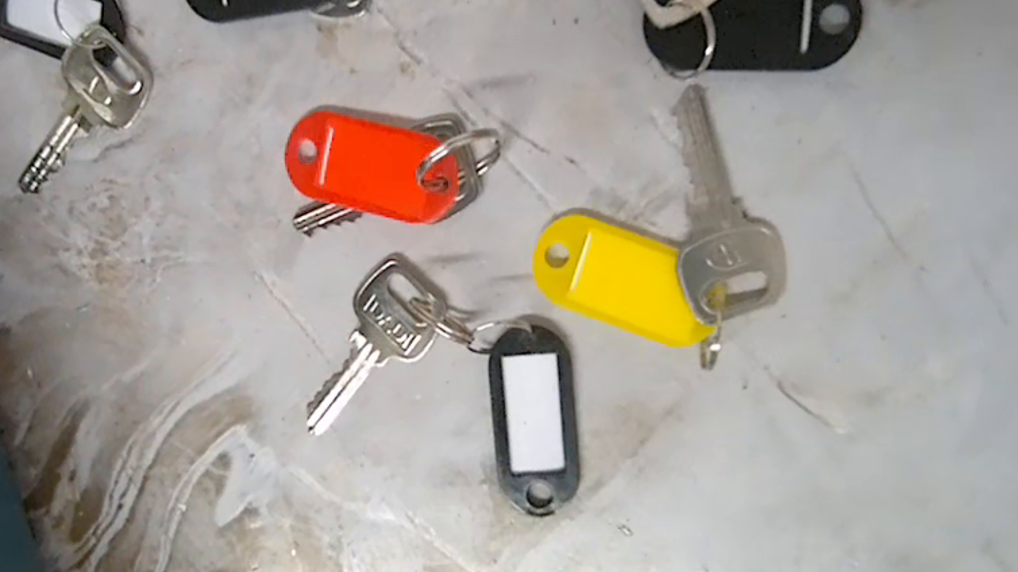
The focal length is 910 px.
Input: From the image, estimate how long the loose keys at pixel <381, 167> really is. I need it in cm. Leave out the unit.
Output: 5.6
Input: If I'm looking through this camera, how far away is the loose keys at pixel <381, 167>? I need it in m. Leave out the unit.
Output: 0.239
